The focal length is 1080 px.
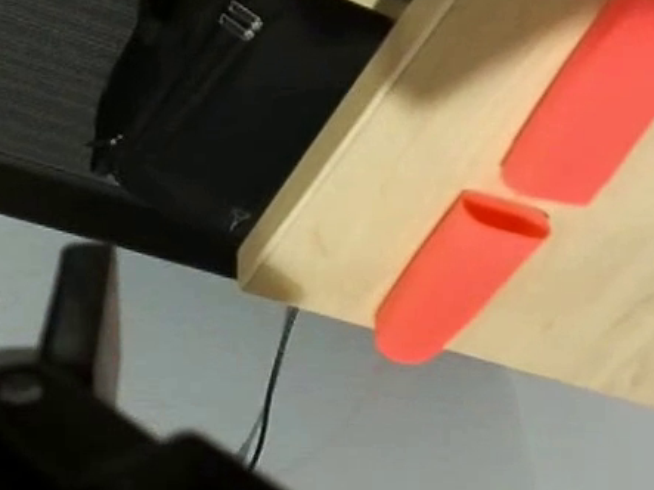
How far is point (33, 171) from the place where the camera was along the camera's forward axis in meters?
1.540

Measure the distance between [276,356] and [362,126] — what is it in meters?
1.049

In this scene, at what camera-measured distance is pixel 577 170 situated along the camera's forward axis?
0.442m

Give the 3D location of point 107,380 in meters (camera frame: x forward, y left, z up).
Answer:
(0.130, 0.027, -0.016)

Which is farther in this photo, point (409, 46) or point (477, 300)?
point (477, 300)

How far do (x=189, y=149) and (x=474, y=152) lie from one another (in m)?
0.755

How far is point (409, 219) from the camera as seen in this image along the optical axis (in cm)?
47.6

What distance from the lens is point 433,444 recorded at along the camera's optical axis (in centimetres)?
148.7

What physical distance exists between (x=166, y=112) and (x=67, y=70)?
0.321 meters

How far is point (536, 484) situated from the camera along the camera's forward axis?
59.65 inches

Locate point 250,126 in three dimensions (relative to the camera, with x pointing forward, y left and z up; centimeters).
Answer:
(113.8, 8.2, 12.6)

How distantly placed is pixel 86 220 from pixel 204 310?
0.736ft

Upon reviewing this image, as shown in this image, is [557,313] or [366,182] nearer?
[366,182]

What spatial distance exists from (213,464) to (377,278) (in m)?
0.412

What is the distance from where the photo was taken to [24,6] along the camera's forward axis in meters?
1.314

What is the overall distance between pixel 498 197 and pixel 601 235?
57mm

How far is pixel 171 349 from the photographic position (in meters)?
1.396

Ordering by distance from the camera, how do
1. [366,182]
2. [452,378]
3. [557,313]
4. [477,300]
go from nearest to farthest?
[366,182], [477,300], [557,313], [452,378]

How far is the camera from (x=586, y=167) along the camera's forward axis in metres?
0.440

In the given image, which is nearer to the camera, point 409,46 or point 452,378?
point 409,46

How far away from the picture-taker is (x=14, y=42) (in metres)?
1.355

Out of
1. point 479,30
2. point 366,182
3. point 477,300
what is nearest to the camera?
point 479,30

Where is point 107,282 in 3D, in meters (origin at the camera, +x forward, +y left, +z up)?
(0.142, 0.029, -0.005)
